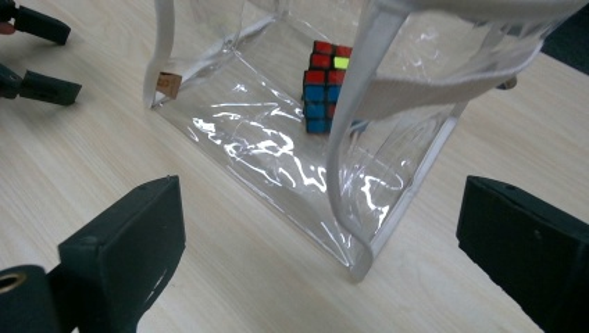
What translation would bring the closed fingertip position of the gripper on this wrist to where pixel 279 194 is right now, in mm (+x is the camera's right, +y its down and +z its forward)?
(-21, 18, 144)

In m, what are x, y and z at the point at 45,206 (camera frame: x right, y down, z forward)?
(-0.196, 0.031, 0.236)

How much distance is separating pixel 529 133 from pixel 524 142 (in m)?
0.02

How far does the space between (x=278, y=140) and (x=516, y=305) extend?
0.23m

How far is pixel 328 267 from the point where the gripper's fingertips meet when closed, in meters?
0.14

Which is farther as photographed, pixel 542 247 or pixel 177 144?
pixel 177 144

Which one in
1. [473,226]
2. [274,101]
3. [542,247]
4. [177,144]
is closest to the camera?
[542,247]

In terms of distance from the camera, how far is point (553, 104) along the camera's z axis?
0.34m

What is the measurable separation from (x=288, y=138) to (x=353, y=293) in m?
0.14

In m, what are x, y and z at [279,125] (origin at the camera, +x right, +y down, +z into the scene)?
(-0.014, -0.039, 0.292)

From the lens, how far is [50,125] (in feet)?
0.89

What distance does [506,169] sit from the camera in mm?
289

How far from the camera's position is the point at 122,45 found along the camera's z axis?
329 mm

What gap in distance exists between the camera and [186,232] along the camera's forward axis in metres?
0.23

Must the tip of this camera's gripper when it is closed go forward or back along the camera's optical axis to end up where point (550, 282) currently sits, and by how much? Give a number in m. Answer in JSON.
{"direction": "back", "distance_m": 0.049}

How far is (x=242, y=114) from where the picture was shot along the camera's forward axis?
0.967 ft

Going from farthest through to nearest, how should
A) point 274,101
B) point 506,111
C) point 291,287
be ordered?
point 506,111 > point 274,101 > point 291,287

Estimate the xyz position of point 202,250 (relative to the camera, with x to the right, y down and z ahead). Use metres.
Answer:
(-0.070, 0.064, 0.228)

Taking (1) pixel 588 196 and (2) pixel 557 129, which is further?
(2) pixel 557 129

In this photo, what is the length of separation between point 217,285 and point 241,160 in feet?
0.35

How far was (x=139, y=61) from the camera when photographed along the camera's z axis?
1.047 feet

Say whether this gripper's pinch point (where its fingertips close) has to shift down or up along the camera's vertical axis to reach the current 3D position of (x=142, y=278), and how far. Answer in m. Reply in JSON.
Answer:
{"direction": "down", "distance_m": 0.018}

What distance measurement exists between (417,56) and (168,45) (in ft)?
0.94

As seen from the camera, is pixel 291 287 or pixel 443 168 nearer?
pixel 291 287

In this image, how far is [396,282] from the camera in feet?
0.75

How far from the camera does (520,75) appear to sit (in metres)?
0.36

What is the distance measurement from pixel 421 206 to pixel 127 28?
0.37 metres
